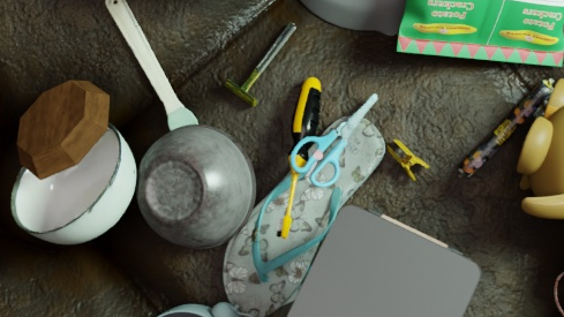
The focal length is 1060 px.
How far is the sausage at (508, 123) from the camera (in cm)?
120.9
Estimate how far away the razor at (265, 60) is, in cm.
122.9
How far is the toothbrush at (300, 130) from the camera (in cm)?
119.7
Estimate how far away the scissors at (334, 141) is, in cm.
119.6
